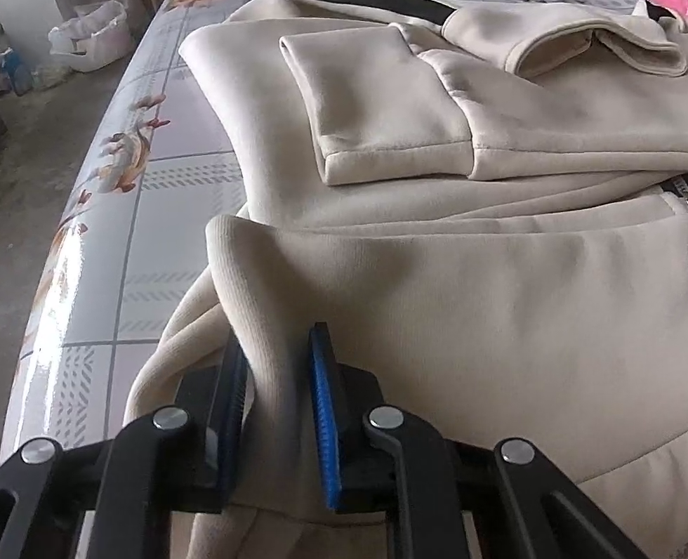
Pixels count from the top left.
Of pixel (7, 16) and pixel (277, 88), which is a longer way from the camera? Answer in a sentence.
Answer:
The farther one is pixel (7, 16).
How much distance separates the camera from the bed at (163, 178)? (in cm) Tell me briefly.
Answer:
Somewhere near 18 centimeters.
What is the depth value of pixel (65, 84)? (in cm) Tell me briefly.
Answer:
Looks like 115 centimeters.
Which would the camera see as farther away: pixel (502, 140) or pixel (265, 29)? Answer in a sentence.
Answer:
Pixel (265, 29) lies farther out.
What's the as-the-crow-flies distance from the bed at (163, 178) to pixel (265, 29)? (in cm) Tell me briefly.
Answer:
About 11 centimeters.
